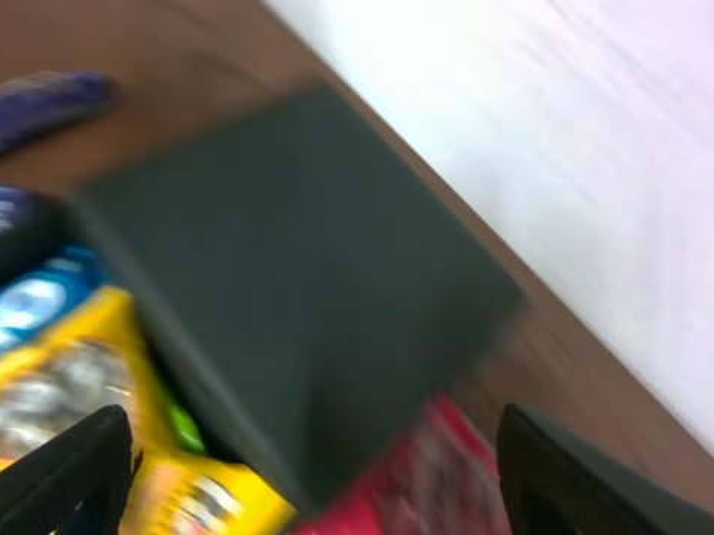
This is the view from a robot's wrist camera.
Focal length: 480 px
Operator: Depth estimate for the surface at column 317, row 476, please. Measure in centimeters. Digits only.
Robot: 21.2
Operator: what is distance of the surface at column 351, row 376 to the camera
Measure in centimeters. Digits only.
Robot: 23.9
Operator: State how much farther from the camera the surface at column 49, row 140 is than the surface at column 256, row 294. Measure in centimeters. Digits only.
Robot: 7.7
Operator: Is the surface at column 235, row 49 more distant from the camera than 20 cm? (Y/N)
Robot: Y
Operator: Compared with the surface at column 237, row 248, is the surface at column 635, row 446 closer to the camera? (Y/N)
Robot: N
Operator: How far is it from the surface at column 317, row 476 over to the surface at column 235, row 49, in centimeters? Digits only.
Robot: 35.9
